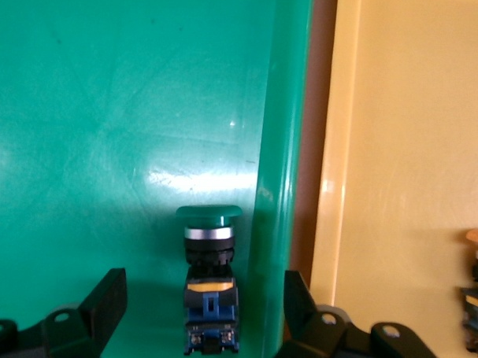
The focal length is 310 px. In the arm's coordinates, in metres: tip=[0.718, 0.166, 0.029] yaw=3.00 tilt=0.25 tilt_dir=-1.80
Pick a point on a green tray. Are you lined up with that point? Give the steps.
Green tray: at (134, 100)
Where the gripper would land: (207, 281)
Offset right in the picture ≈ -0.050 m
Offset up in the picture ≈ 0.113 m
Picture right, in the arm's axes = (cos(yaw), sin(yaw)) = (cos(3.00), sin(3.00)) = (-0.990, 0.141)
Picture up, in the arm's axes = (-sin(yaw), cos(yaw)) = (-0.141, -0.990)
Move = offset right * picture right + offset up * picture up = -0.050 * (-0.990, 0.141) + 0.113 * (-0.141, -0.990) = (0.034, -0.119) m
Goal = tip + move = (0.718, 0.166) + (0.034, -0.119) = (0.752, 0.047) m
Distance to move = sqrt(0.034^2 + (-0.119)^2) = 0.124 m
Lined up (within 0.02 m)? 0.124 >= 0.02, so no
